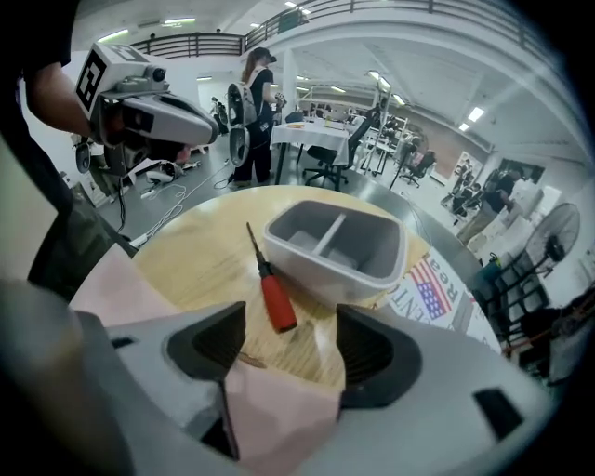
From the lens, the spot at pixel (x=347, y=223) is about 160 mm away.
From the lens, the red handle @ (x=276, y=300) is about 134 mm away.
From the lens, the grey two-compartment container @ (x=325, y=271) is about 103 mm away.
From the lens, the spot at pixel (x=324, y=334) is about 130 mm away.
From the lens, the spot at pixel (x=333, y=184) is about 1928 mm away.
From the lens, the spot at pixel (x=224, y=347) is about 59 mm away.
